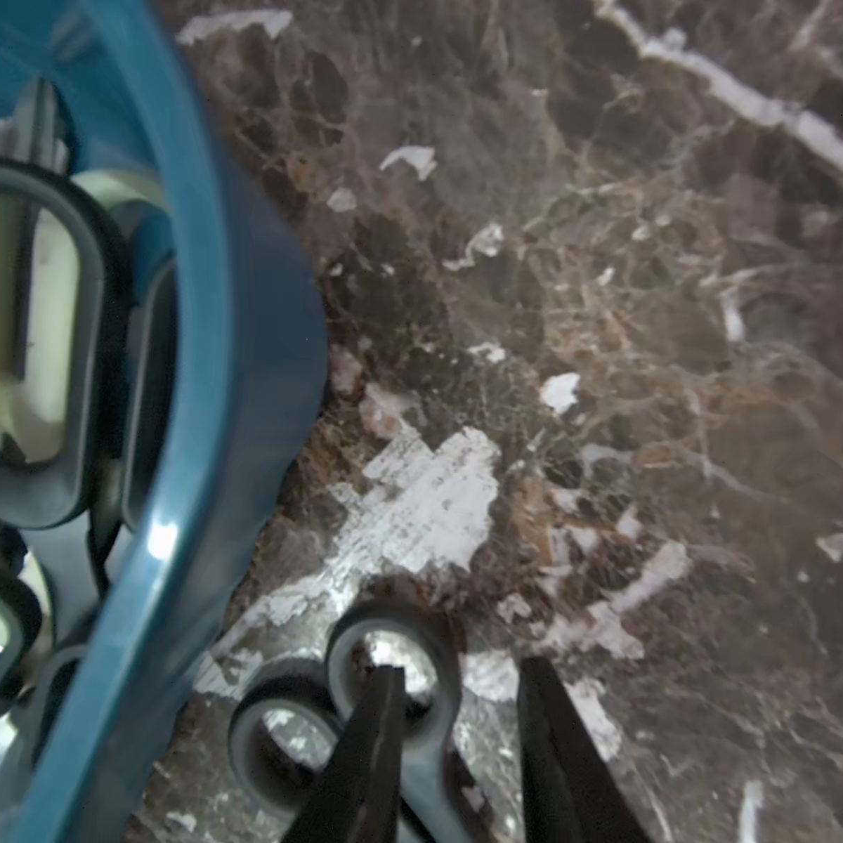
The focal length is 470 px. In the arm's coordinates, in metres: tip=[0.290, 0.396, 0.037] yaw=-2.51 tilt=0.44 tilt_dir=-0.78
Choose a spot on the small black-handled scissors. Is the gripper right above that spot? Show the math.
Small black-handled scissors: pixel (244, 736)
Where the gripper would land: (461, 637)
Offset right in the picture: about -0.056 m
Offset up in the picture: about -0.026 m
Picture right, in the arm's axes = (cos(yaw), sin(yaw)) = (cos(-2.51), sin(-2.51)) = (-0.807, -0.590)
Picture up, in the arm's axes = (-sin(yaw), cos(yaw)) = (0.590, -0.807)
Move = offset right * picture right + offset up * picture up = -0.056 * (-0.807, -0.590) + (-0.026) * (0.590, -0.807) = (0.030, 0.054) m
Goal = tip + move = (0.290, 0.396) + (0.030, 0.054) = (0.320, 0.450) m
Distance to move = sqrt(0.030^2 + 0.054^2) = 0.062 m
Lined up (within 0.02 m)? 0.062 >= 0.02, so no
